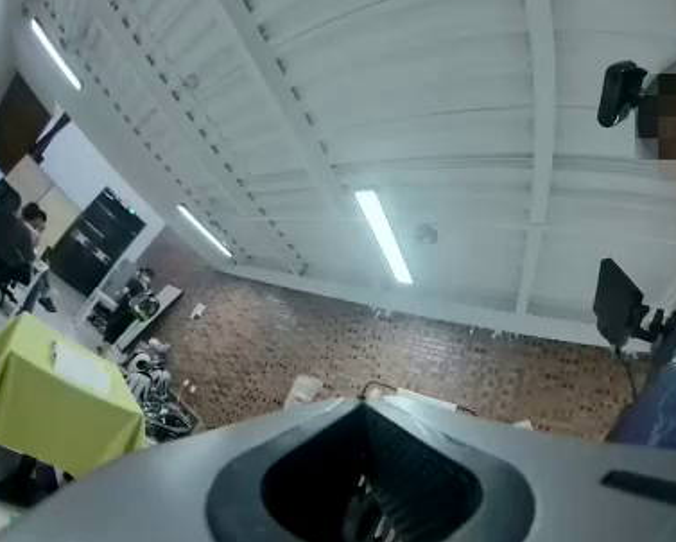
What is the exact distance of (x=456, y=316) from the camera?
2878 mm

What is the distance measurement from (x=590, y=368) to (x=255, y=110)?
3985 millimetres

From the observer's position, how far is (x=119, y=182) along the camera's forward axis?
24.347ft

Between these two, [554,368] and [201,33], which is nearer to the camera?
[201,33]

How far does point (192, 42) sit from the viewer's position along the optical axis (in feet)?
5.840

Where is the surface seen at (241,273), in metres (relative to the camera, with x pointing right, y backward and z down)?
(-1.886, -5.166, 0.059)

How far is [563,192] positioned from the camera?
61.23 inches

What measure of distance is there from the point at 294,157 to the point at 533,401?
325.1 cm

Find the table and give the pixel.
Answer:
[49, 411]

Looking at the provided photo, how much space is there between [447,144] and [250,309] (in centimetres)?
385.0

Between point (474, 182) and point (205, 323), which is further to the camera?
point (205, 323)

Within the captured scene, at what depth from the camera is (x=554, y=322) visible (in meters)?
2.329

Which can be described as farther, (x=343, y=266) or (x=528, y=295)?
(x=343, y=266)

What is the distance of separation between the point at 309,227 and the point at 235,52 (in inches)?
82.97

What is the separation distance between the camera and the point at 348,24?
1304 mm

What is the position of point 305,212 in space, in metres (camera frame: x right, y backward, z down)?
(-0.392, -3.211, -0.700)

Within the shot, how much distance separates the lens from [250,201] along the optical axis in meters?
3.492

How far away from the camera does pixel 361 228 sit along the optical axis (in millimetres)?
2901
